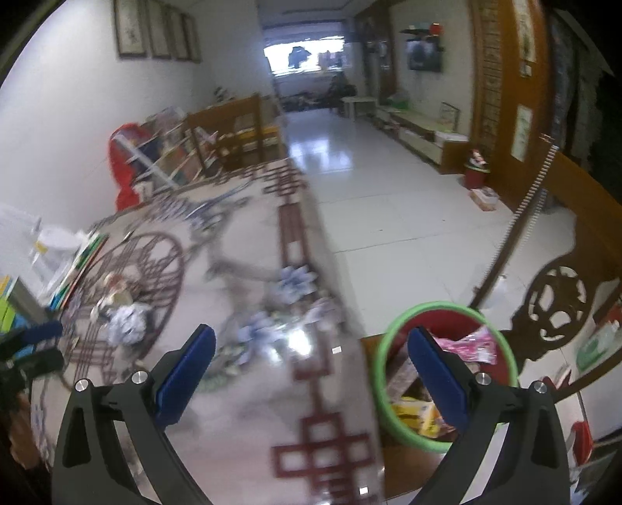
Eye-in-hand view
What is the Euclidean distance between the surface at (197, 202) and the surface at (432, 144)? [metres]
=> It's about 2.386 metres.
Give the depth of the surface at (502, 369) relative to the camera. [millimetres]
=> The surface at (502, 369) sits about 271 millimetres away.
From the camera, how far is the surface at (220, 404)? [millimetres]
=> Maybe 221 millimetres.
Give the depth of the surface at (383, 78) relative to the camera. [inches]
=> That's 120.1 inches.
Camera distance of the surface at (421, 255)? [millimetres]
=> I'd estimate 1340 millimetres.
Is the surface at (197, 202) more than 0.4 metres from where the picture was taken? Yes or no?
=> Yes.
